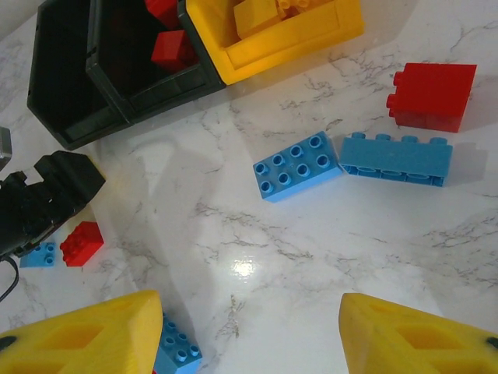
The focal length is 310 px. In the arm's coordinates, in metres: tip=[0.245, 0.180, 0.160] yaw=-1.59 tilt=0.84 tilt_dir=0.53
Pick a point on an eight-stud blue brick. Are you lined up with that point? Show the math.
Eight-stud blue brick: pixel (298, 164)
Going straight down, the gripper lands at: (357, 285)
Gap right in the picture ≈ -0.031 m
Gap up in the picture ≈ 0.087 m
Picture right, in the arm's axes = (cos(yaw), sin(yaw)) = (cos(-1.59), sin(-1.59)) = (-0.019, -1.000)
Picture up, in the arm's axes = (-sin(yaw), cos(yaw)) = (1.000, -0.019)
Move = gap right * picture right + gap up * picture up = -0.031 * (-0.019, -1.000) + 0.087 * (1.000, -0.019) = (0.088, 0.029) m
New position = tip + move = (0.245, 0.180) + (0.088, 0.029) = (0.333, 0.209) m
Length of the move = sqrt(0.088^2 + 0.029^2) = 0.093 m
Lined up (within 0.02 m)? 0.093 >= 0.02, so no
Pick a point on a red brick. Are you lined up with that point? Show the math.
Red brick: pixel (432, 95)
Going straight down, the gripper lands at: (357, 285)
Gap right in the picture ≈ 0.062 m
Gap up in the picture ≈ 0.113 m
Picture right, in the arm's axes = (cos(yaw), sin(yaw)) = (cos(-1.59), sin(-1.59)) = (-0.019, -1.000)
Picture up, in the arm's axes = (-sin(yaw), cos(yaw)) = (1.000, -0.019)
Move = gap right * picture right + gap up * picture up = 0.062 * (-0.019, -1.000) + 0.113 * (1.000, -0.019) = (0.112, -0.064) m
New position = tip + move = (0.245, 0.180) + (0.112, -0.064) = (0.357, 0.116) m
Length of the move = sqrt(0.112^2 + (-0.064)^2) = 0.129 m
Lined up (within 0.02 m)? 0.129 >= 0.02, so no
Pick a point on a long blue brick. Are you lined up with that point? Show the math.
Long blue brick: pixel (396, 158)
Going straight down, the gripper lands at: (357, 285)
Gap right in the picture ≈ 0.038 m
Gap up in the picture ≈ 0.077 m
Picture right, in the arm's axes = (cos(yaw), sin(yaw)) = (cos(-1.59), sin(-1.59)) = (-0.019, -1.000)
Picture up, in the arm's axes = (-sin(yaw), cos(yaw)) = (1.000, -0.019)
Move = gap right * picture right + gap up * picture up = 0.038 * (-0.019, -1.000) + 0.077 * (1.000, -0.019) = (0.076, -0.039) m
New position = tip + move = (0.245, 0.180) + (0.076, -0.039) = (0.321, 0.141) m
Length of the move = sqrt(0.076^2 + (-0.039)^2) = 0.085 m
Lined up (within 0.02 m)? 0.085 >= 0.02, so no
